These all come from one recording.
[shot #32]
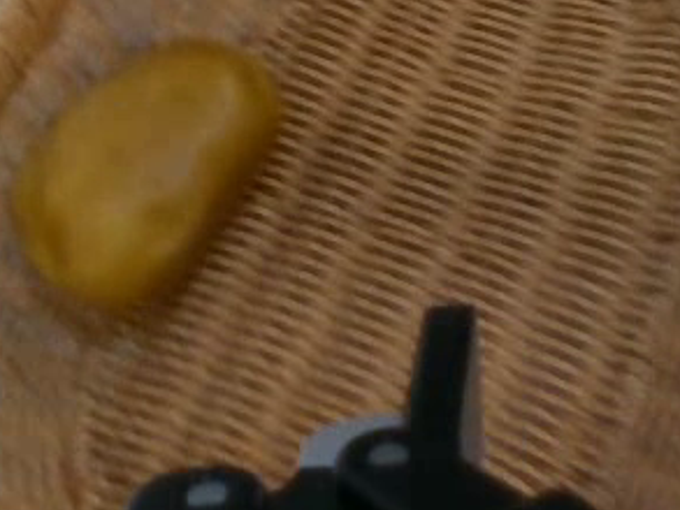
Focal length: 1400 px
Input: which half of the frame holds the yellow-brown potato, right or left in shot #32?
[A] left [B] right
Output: [A] left
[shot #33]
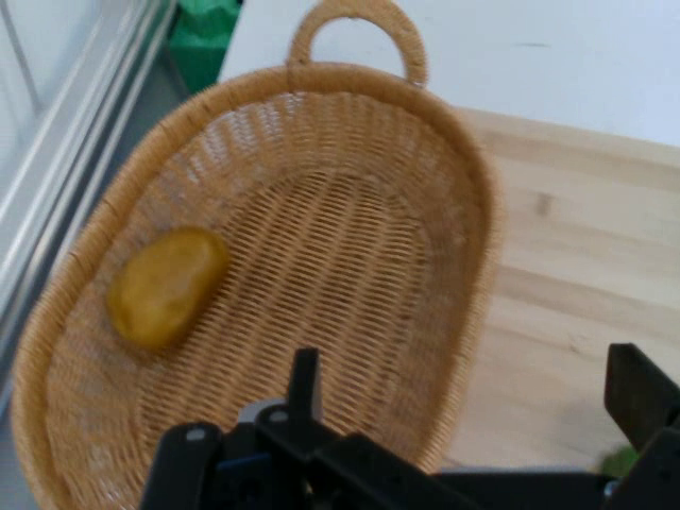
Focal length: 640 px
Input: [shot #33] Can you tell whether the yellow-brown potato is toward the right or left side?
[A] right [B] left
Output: [B] left
